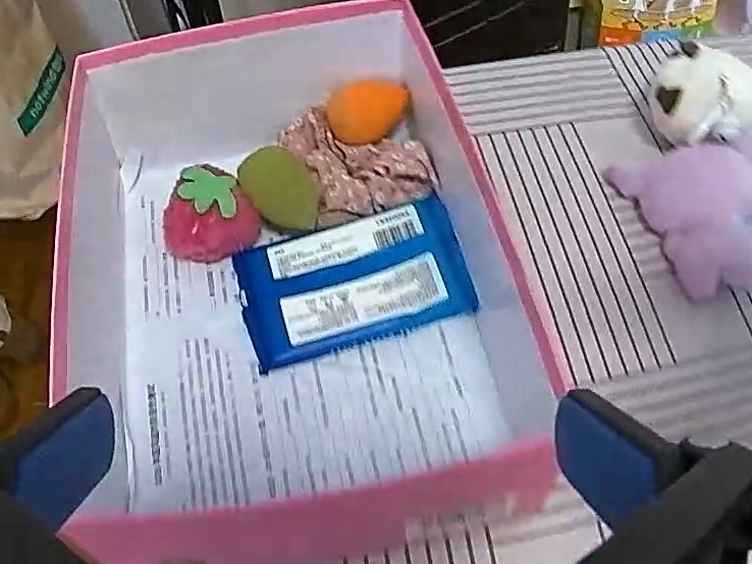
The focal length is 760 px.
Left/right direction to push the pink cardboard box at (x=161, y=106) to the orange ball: right.
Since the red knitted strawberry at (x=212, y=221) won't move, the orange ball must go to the left in the image to meet it.
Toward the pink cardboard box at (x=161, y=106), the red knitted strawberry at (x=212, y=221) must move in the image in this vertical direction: up.
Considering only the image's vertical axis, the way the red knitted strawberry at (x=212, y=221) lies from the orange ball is down.
